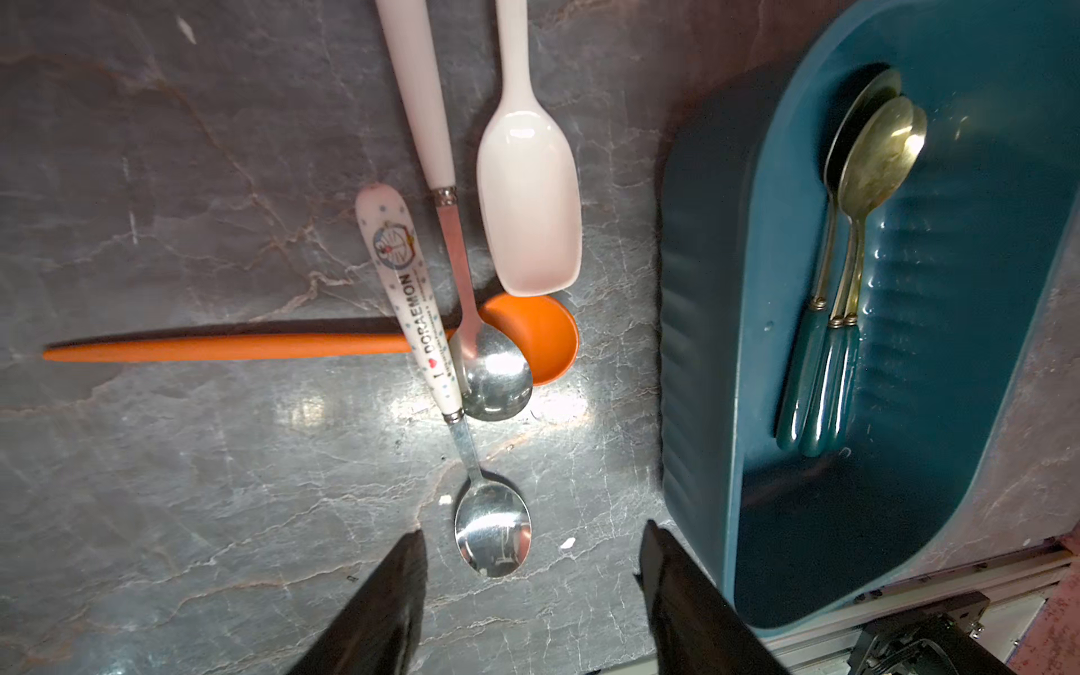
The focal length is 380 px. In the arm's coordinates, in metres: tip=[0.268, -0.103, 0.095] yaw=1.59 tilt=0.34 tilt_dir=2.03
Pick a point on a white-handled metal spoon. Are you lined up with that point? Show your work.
White-handled metal spoon: pixel (496, 369)
Going straight down, the gripper lands at: (483, 405)
Gap right in the image ≈ 0.005 m
Gap up in the image ≈ 0.016 m
Image right, in the arm's axes = (cos(yaw), sin(yaw)) = (cos(1.59), sin(1.59)) = (-0.019, 1.000)
Image up, in the arm's axes = (-sin(yaw), cos(yaw)) = (-1.000, -0.019)
Move = gap right × image right + gap up × image up = 0.005 × (-0.019, 1.000) + 0.016 × (-1.000, -0.019) = (-0.016, 0.005) m
New position = tip + move = (0.268, -0.103) + (-0.016, 0.005) = (0.252, -0.098) m
Distance to move = √((-0.016)² + 0.005²) = 0.017 m
Lined up (within 0.02 m)? 0.017 < 0.02, so yes
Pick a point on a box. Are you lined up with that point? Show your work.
Box: pixel (701, 350)
Going straight down, the gripper lands at: (483, 405)
Gap right in the image ≈ 0.080 m
Gap up in the image ≈ 0.026 m
Image right, in the arm's axes = (cos(yaw), sin(yaw)) = (cos(1.59), sin(1.59)) = (-0.019, 1.000)
Image up, in the arm's axes = (-sin(yaw), cos(yaw)) = (-1.000, -0.019)
Move = gap right × image right + gap up × image up = 0.080 × (-0.019, 1.000) + 0.026 × (-1.000, -0.019) = (-0.028, 0.080) m
New position = tip + move = (0.268, -0.103) + (-0.028, 0.080) = (0.240, -0.023) m
Distance to move = √((-0.028)² + 0.080²) = 0.085 m
Lined up (within 0.02 m)? 0.085 ≥ 0.02, so no
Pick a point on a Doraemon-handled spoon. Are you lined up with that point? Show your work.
Doraemon-handled spoon: pixel (402, 293)
Going straight down, the gripper lands at: (483, 405)
Gap right in the image ≈ -0.027 m
Gap up in the image ≈ 0.051 m
Image right, in the arm's axes = (cos(yaw), sin(yaw)) = (cos(1.59), sin(1.59)) = (-0.019, 1.000)
Image up, in the arm's axes = (-sin(yaw), cos(yaw)) = (-1.000, -0.019)
Move = gap right × image right + gap up × image up = -0.027 × (-0.019, 1.000) + 0.051 × (-1.000, -0.019) = (-0.050, -0.028) m
New position = tip + move = (0.268, -0.103) + (-0.050, -0.028) = (0.218, -0.131) m
Distance to move = √((-0.050)² + (-0.028)²) = 0.057 m
Lined up (within 0.02 m)? 0.057 ≥ 0.02, so no
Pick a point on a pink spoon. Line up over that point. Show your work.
Pink spoon: pixel (529, 199)
Going straight down, the gripper lands at: (483, 405)
Gap right in the image ≈ 0.019 m
Gap up in the image ≈ 0.078 m
Image right, in the arm's axes = (cos(yaw), sin(yaw)) = (cos(1.59), sin(1.59)) = (-0.019, 1.000)
Image up, in the arm's axes = (-sin(yaw), cos(yaw)) = (-1.000, -0.019)
Move = gap right × image right + gap up × image up = 0.019 × (-0.019, 1.000) + 0.078 × (-1.000, -0.019) = (-0.078, 0.018) m
New position = tip + move = (0.268, -0.103) + (-0.078, 0.018) = (0.190, -0.085) m
Distance to move = √((-0.078)² + 0.018²) = 0.080 m
Lined up to begin with (within 0.02 m)? 0.080 ≥ 0.02, so no
